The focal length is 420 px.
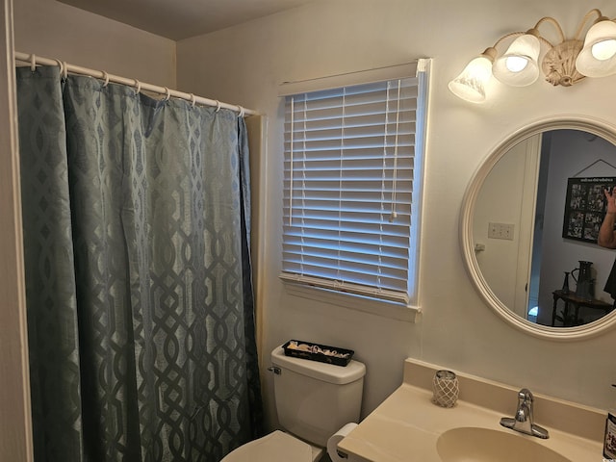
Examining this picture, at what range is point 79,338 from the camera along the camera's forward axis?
1512 millimetres

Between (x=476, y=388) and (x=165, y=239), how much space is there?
4.37ft

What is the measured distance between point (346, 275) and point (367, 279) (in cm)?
10

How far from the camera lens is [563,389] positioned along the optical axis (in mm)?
1355

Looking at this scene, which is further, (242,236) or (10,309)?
(242,236)

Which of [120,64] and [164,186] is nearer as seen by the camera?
[164,186]

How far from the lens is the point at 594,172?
127cm

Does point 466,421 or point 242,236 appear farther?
point 242,236

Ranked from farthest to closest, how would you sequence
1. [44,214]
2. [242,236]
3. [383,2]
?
[242,236]
[383,2]
[44,214]

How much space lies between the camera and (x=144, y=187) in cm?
164

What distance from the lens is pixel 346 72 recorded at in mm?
1733

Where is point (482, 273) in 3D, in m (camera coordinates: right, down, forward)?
(0.62, 0.15, 1.46)

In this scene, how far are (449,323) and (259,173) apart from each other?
1102mm

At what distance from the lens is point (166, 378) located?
1753mm

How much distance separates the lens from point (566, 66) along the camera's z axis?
1250mm

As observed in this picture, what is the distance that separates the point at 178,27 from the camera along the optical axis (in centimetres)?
212

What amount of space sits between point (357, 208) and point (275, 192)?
1.51 feet

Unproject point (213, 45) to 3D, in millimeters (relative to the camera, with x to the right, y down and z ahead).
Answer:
(-498, -974, 2182)

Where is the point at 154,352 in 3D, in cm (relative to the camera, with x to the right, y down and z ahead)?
(-63, 50, 171)

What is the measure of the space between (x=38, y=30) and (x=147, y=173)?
0.83 metres

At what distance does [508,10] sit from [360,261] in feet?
3.38

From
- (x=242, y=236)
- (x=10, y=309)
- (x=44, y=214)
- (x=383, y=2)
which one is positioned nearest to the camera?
(x=10, y=309)

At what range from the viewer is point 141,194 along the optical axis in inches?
63.7
